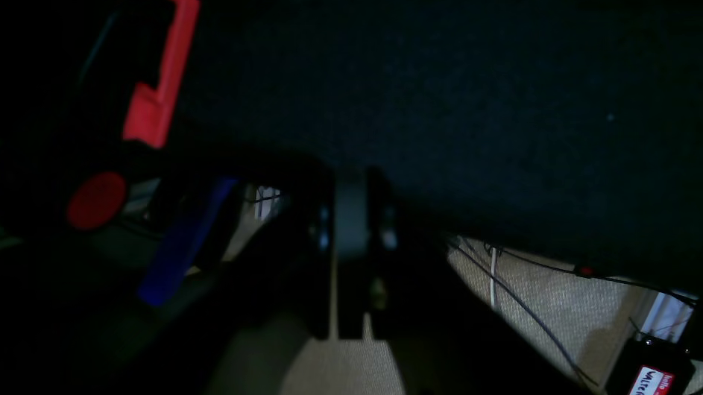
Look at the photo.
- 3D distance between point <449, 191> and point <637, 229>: 48 mm
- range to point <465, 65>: 111 mm
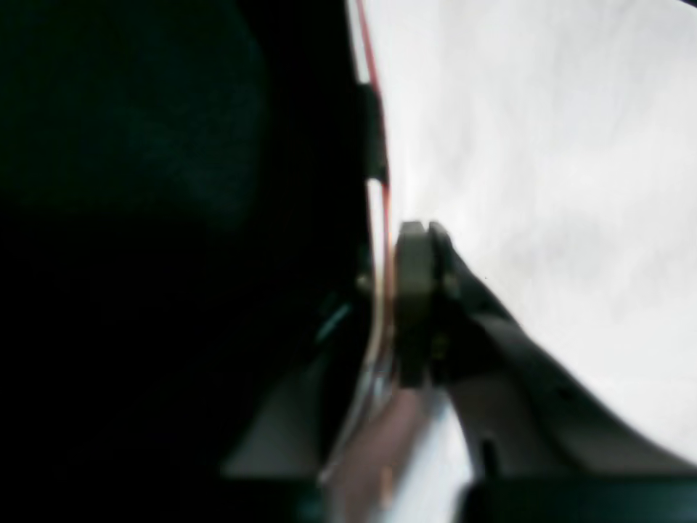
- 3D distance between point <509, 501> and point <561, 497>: 5 mm
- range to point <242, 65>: 110 mm
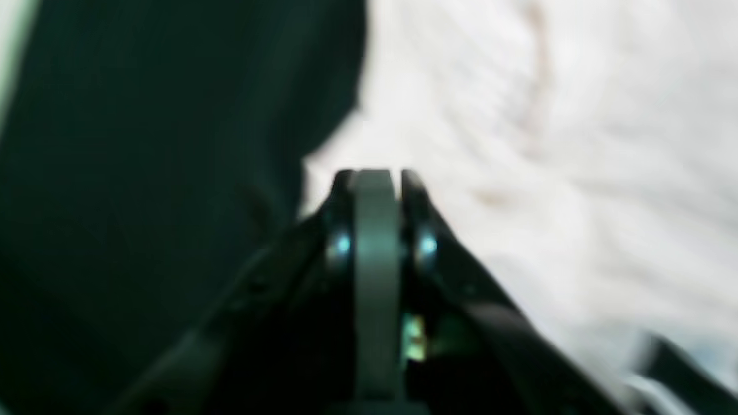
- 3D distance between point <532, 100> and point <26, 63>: 308 mm
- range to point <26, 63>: 342 mm
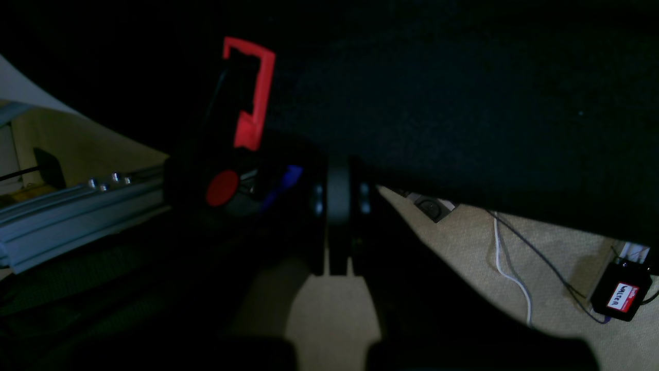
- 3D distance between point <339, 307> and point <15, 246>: 1083 mm
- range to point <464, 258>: 870 mm
